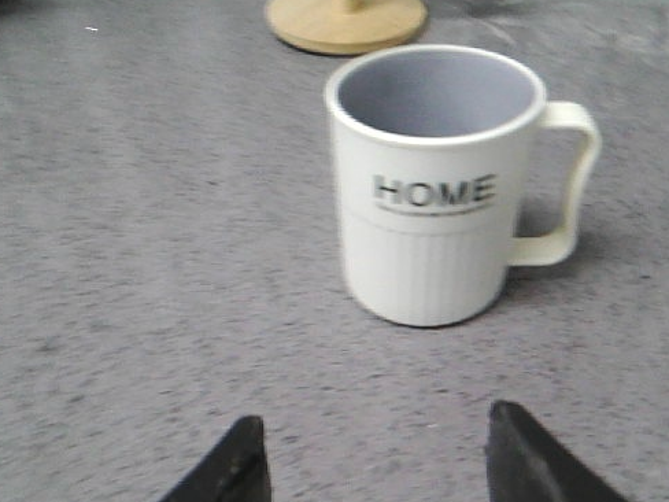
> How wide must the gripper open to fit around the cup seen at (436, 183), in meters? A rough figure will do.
0.11
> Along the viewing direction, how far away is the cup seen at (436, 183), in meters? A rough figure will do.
0.24
